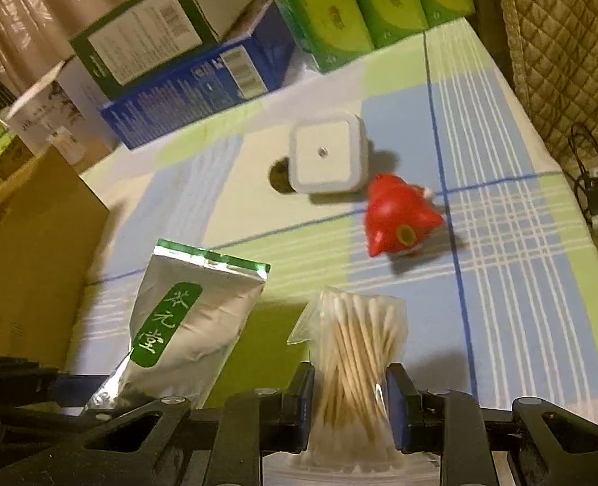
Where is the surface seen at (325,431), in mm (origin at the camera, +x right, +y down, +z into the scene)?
(7, 59, 122)

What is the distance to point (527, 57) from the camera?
1.758 feet

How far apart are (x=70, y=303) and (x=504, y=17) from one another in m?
0.697

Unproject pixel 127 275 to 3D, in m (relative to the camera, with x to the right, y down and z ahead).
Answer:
(-0.183, 0.032, 0.418)

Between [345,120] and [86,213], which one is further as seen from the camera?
[86,213]

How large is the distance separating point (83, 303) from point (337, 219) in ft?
0.997

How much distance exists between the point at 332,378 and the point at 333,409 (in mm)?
10

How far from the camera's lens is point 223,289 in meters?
0.231

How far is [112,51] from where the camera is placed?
0.507 metres

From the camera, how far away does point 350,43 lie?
1.638ft

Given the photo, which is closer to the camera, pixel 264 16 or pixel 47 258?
pixel 47 258

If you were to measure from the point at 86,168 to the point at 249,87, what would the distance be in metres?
0.362

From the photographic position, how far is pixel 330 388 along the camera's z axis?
12.9cm

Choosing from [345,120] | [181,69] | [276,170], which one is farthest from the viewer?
[181,69]

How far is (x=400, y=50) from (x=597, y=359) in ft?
1.451

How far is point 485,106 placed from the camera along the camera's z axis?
13.87 inches

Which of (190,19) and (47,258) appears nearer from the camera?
(47,258)

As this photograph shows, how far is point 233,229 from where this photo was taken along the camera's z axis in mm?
386

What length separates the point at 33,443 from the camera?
0.403 ft

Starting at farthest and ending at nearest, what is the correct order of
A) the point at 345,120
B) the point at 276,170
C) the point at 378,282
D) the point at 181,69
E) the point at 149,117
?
the point at 149,117 → the point at 181,69 → the point at 276,170 → the point at 345,120 → the point at 378,282

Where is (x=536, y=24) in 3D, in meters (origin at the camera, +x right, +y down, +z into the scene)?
(0.343, -0.341, 0.496)

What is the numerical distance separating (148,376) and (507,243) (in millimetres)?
232

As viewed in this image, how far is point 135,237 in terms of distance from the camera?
18.05 inches
